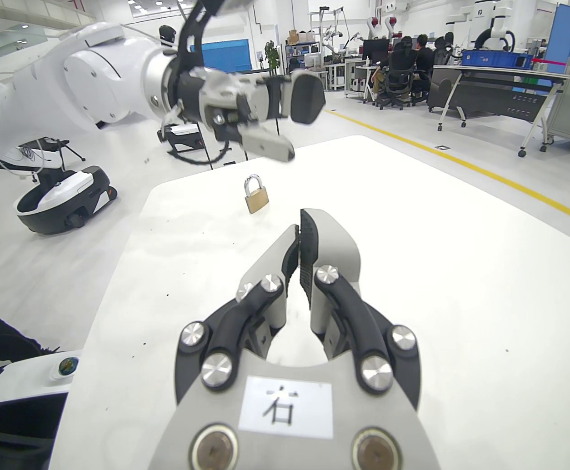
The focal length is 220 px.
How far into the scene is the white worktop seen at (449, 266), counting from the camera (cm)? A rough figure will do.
Depth: 24 cm.
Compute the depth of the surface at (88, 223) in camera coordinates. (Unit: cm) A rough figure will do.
I'd estimate 219 cm.
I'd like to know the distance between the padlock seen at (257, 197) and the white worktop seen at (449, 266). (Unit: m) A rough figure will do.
They're about 0.30 m apart.
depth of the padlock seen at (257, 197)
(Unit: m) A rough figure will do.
Approximately 0.39 m.
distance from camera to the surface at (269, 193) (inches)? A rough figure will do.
Its depth is about 17 in.
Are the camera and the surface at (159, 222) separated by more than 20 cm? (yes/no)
Yes
